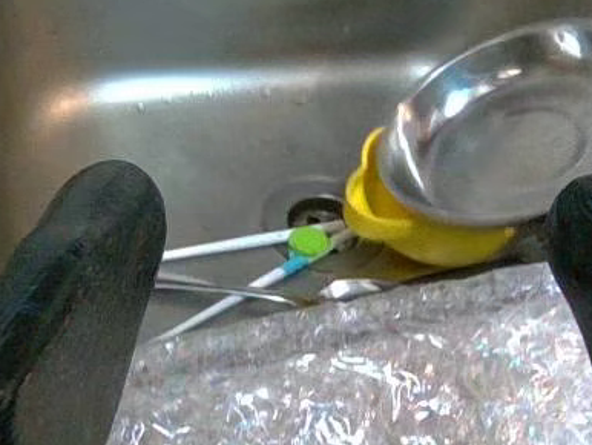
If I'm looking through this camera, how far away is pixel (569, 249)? 9.7 cm
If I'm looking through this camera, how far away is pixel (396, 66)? 50.0 cm
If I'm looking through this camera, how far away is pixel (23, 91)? 36.4 cm
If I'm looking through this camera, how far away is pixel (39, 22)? 36.0 cm
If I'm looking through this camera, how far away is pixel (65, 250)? 7.4 cm
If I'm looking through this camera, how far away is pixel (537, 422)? 12.3 cm
